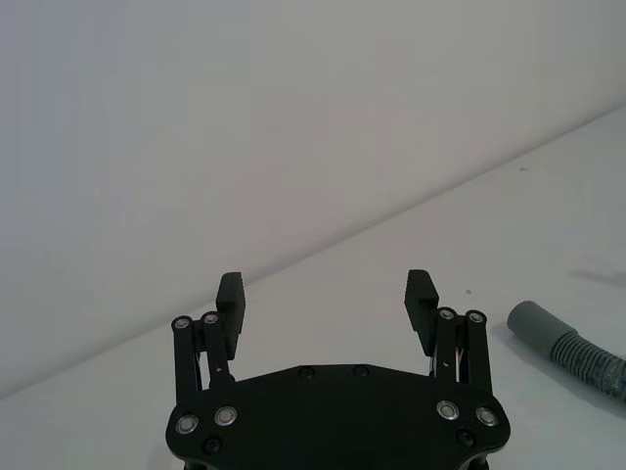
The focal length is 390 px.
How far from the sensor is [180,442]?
0.09 meters

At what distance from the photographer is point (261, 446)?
3.42 inches

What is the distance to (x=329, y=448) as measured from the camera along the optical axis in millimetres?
86
